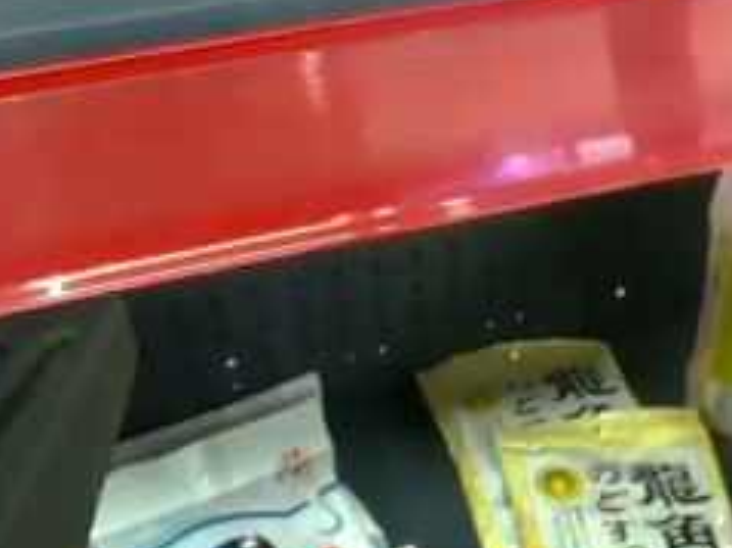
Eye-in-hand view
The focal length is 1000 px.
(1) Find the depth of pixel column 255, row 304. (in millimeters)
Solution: 617
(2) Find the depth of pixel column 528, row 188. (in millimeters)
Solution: 200
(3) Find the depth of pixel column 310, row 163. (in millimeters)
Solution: 191
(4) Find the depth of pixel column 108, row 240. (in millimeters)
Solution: 187
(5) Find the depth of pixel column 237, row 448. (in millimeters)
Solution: 572
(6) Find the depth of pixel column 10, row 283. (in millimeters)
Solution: 186
